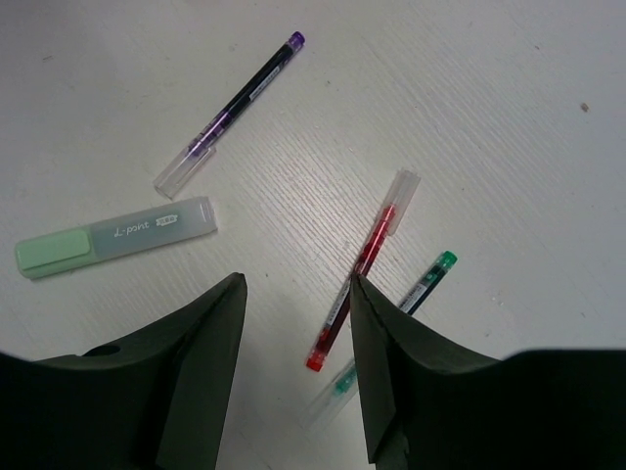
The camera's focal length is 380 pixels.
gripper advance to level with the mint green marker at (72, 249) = 2 inches
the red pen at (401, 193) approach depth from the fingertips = 4 inches
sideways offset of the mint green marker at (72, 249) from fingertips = 5 inches left
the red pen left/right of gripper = Right
